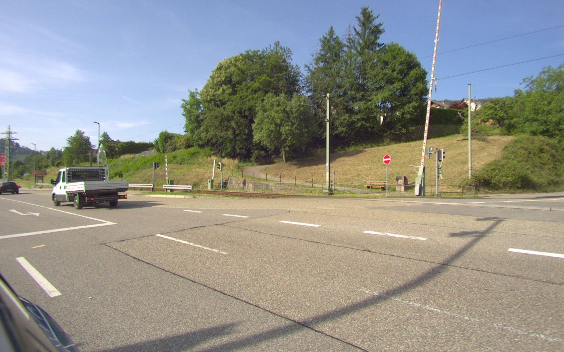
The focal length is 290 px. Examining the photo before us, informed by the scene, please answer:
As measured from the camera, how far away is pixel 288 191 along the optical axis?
90.5 ft

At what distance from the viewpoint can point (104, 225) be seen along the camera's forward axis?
9.64 m

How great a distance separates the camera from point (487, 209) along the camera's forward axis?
1133cm

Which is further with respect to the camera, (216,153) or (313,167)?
(216,153)

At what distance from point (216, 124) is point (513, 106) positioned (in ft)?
131

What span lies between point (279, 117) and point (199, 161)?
17263 millimetres

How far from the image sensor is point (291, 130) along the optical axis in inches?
1312

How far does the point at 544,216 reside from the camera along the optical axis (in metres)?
9.50

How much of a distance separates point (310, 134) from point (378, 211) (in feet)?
81.2

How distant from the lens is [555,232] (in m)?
7.11

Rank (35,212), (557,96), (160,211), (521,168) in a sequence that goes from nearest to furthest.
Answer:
(160,211), (35,212), (521,168), (557,96)

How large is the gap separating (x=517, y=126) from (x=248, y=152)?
3663 centimetres

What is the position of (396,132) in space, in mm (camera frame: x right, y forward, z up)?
(18160, 44713, 6283)

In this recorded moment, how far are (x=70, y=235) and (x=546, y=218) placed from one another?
14305mm

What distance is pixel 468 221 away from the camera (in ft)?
29.9

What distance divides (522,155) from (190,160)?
43.6m

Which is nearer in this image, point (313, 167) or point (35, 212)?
point (35, 212)

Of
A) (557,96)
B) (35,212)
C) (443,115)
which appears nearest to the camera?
(35,212)

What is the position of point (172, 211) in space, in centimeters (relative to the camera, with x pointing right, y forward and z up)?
(-488, 1364, -165)

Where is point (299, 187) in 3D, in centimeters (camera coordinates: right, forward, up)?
(205, 2730, -113)

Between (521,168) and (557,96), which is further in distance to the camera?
(557,96)

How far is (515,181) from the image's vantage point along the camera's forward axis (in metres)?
23.7

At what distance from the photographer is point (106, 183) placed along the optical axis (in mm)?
16995
